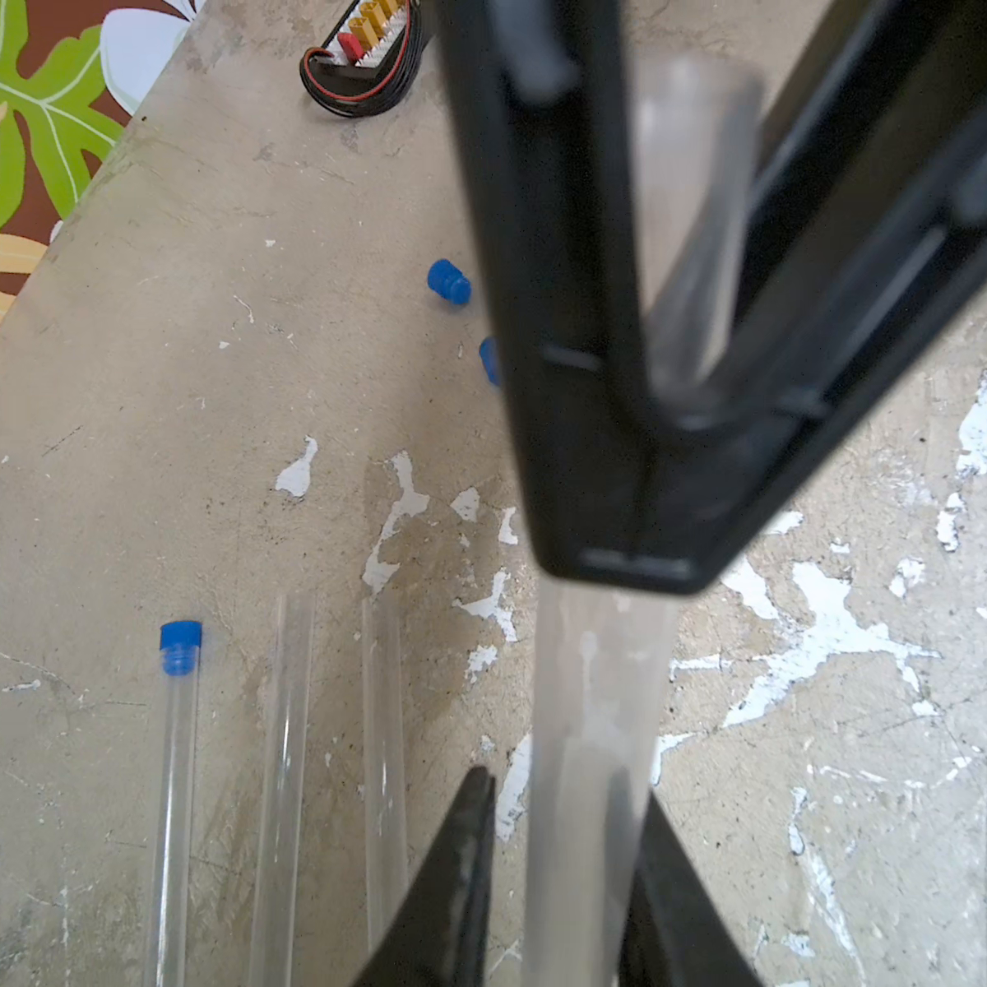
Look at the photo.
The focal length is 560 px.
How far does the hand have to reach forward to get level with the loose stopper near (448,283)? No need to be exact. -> 0.23 m along the approach axis.
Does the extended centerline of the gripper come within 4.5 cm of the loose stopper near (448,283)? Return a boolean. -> False
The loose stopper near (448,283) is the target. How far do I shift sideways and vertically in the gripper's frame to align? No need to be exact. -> Shift 0.05 m to the left and 0.05 m up.
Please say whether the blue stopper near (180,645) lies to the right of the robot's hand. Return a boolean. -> False
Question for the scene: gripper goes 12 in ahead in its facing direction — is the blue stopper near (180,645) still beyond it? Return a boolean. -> False
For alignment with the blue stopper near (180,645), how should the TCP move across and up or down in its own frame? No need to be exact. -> In the end effector's frame, pointing the fingers straight at the blue stopper near (180,645) calls for a shift of 0.17 m to the left and 0.08 m down.
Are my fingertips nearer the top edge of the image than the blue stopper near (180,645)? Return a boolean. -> False.
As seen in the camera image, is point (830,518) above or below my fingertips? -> Point (830,518) appears above the fingertips in the camera image.
